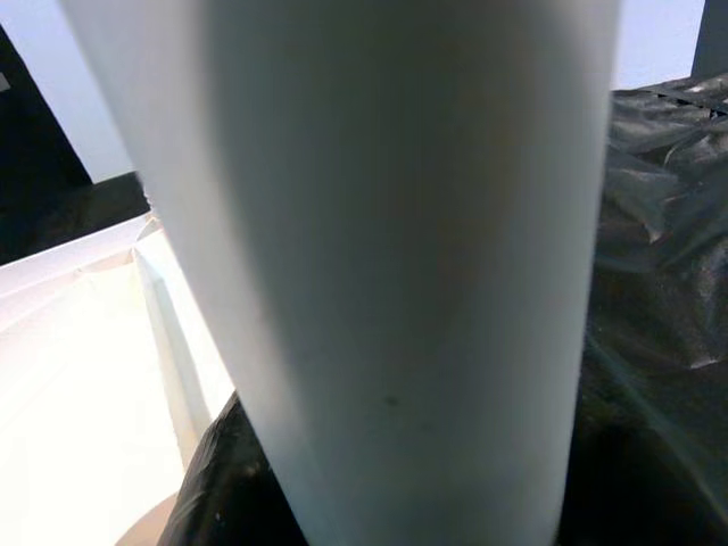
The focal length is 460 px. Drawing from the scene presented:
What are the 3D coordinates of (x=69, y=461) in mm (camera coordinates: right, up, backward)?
(-181, -119, -281)

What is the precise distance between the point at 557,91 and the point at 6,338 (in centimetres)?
43.6

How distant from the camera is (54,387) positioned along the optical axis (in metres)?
0.340

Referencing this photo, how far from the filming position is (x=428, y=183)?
0.048 meters

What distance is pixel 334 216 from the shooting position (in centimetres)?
4.9

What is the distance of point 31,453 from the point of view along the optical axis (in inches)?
11.36

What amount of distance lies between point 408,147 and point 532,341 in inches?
1.22

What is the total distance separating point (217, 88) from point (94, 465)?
30.5 cm

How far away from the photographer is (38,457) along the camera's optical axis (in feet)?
0.936

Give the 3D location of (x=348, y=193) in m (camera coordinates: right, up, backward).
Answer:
(-0.002, 0.008, -0.048)

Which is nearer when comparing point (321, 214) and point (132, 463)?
point (321, 214)

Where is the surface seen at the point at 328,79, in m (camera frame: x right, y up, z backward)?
(-0.003, 0.018, -0.044)

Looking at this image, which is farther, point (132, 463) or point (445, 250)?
point (132, 463)

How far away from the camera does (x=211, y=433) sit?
0.067 meters

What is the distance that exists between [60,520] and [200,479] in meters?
0.253

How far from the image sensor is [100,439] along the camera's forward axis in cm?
29.6

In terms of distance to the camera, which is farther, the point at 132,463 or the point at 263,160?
the point at 132,463

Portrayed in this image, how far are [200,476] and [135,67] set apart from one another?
2.01 inches

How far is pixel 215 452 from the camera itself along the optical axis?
0.209 ft

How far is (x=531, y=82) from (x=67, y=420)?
0.365 metres

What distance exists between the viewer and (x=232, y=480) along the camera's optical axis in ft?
0.200
